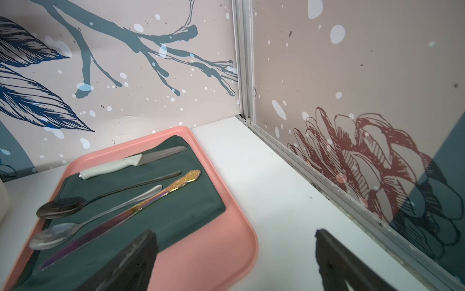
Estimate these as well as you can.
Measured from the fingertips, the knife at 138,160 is 32.9 cm away.
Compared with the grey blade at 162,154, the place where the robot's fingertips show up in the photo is lower.
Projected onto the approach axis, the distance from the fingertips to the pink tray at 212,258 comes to 5.4 cm.
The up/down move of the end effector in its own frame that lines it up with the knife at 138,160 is 9.8 cm down.
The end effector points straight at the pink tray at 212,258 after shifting 2.6 cm to the left and 11.1 cm down.
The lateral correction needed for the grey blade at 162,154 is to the left.
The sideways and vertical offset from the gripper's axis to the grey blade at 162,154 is 16.1 cm to the left and 9.5 cm down.
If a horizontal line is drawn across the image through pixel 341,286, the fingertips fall above it.
